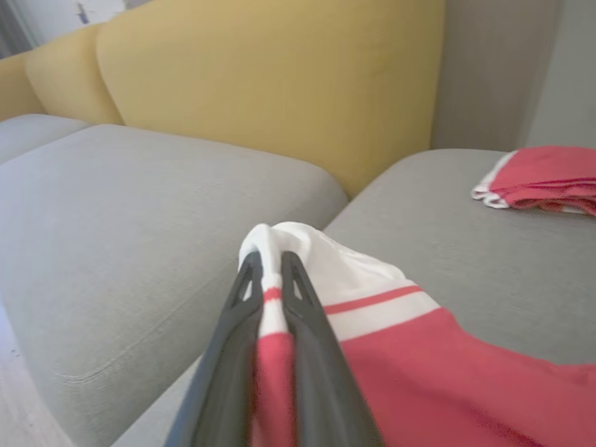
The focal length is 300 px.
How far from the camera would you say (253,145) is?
2.424ft

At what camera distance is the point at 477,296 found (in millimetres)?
260

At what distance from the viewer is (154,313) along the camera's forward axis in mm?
344

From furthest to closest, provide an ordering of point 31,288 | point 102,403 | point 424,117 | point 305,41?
point 424,117 → point 305,41 → point 31,288 → point 102,403

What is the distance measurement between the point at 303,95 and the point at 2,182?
0.843 m

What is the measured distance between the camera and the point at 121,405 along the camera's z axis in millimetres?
304

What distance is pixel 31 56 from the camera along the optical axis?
1.549 m

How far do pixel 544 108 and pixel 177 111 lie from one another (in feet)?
2.931

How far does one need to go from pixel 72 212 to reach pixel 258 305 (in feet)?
1.984

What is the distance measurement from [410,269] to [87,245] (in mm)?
450

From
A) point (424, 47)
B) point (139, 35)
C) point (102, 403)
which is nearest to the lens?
point (102, 403)

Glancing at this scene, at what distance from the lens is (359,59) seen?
0.500 metres

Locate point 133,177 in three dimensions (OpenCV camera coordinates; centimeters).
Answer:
(-34.1, -9.7, 60.4)

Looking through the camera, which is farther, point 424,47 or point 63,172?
point 63,172

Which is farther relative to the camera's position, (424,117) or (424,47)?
(424,117)

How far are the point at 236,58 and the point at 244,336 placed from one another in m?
0.687

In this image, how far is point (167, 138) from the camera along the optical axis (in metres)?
0.807

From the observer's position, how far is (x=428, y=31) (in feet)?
1.891

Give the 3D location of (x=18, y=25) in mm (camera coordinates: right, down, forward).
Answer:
(-2250, -1620, 2205)

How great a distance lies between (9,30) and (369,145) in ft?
10.618

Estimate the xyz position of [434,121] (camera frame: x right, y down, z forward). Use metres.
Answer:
(0.324, -0.243, 0.760)

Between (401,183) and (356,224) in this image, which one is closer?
(356,224)

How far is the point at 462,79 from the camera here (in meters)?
0.683
